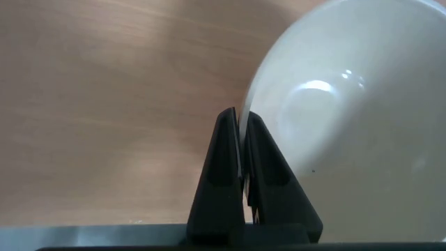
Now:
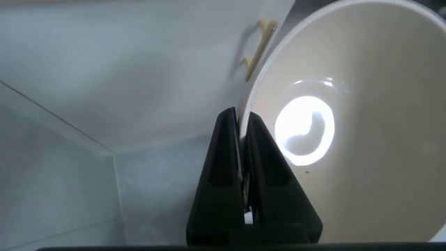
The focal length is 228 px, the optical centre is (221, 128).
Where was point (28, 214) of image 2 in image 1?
out of view
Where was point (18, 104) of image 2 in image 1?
out of view
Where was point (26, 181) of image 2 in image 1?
out of view
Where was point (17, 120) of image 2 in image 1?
out of view
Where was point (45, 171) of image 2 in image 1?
out of view
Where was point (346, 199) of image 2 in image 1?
out of view
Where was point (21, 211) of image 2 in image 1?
out of view
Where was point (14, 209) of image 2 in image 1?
out of view
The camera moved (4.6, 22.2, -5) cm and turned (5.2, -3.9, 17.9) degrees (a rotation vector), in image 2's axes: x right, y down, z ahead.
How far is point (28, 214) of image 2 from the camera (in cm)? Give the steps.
In image 1: out of view, so can't triangulate
Depth by eye ≈ 36.8 cm
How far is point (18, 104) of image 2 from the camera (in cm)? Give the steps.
In image 1: out of view, so can't triangulate
Depth by eye ≈ 37.6 cm
